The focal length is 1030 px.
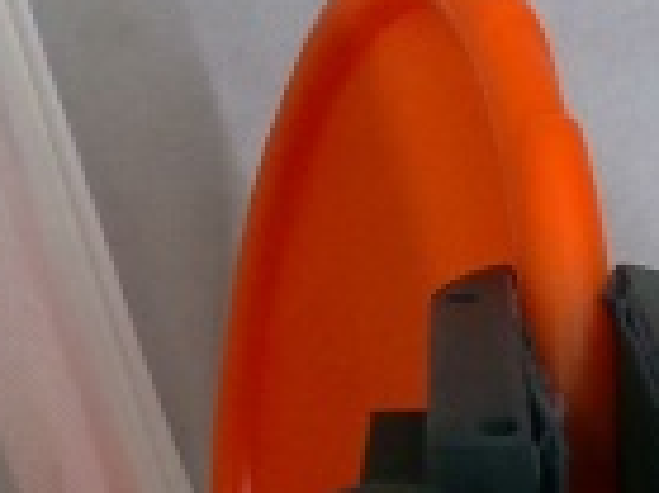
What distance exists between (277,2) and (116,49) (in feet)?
0.13

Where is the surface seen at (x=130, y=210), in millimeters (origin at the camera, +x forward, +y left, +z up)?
(252, 46, 8)

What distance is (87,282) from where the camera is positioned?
0.25m

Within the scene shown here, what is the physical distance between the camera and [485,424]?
0.08 m

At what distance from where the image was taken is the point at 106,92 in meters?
0.25

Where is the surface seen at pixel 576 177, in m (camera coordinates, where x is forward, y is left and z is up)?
(0.111, -0.027, 0.008)

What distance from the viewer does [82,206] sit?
0.822 feet

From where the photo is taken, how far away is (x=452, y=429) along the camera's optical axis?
0.08m

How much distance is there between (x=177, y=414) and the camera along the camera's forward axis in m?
0.26

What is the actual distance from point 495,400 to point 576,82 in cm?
19.4

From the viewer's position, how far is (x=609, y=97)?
26.2cm

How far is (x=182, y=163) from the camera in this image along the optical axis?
0.25 m

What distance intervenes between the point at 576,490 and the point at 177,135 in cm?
17.8
